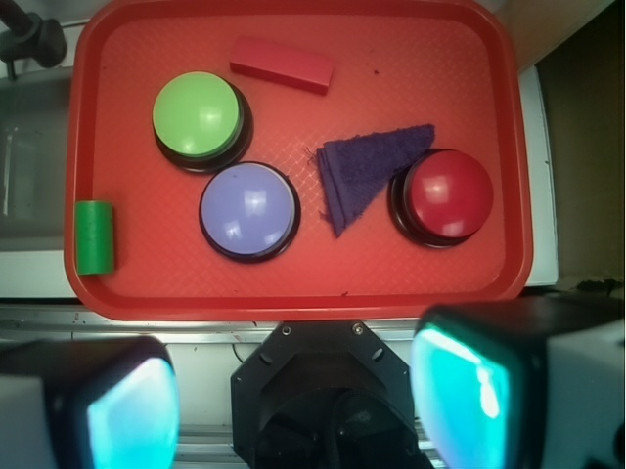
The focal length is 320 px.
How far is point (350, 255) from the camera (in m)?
0.286
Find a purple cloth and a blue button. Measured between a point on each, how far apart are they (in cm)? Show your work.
Purple cloth: pixel (363, 171), depth ≈ 27.4 cm
Blue button: pixel (248, 211), depth ≈ 25.4 cm
Gap in the image plane ≈ 10.1 cm
Depth gap = 27.4 − 25.4 = 2.0 cm
Total distance = √(gap in the image plane² + depth gap²) = √(10.1² + 2.0²) = 10.3 cm
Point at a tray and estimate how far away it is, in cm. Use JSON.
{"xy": [293, 293], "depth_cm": 28.5}
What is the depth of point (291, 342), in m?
0.264
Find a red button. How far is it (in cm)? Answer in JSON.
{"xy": [450, 195], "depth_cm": 25.4}
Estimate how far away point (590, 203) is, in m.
0.265
